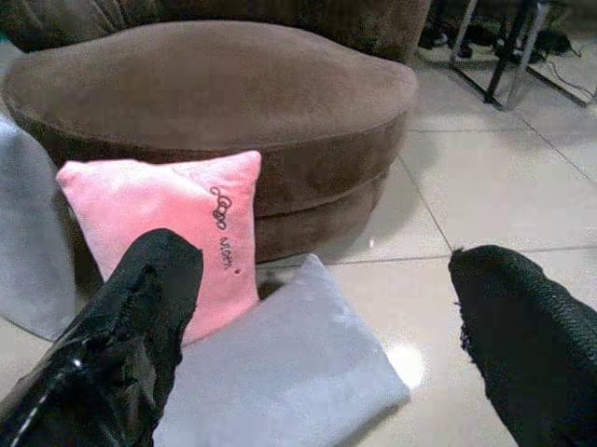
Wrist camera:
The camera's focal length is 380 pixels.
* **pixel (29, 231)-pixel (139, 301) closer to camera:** Pixel (139, 301)
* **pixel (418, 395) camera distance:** 643 millimetres
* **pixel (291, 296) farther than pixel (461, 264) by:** 506 millimetres
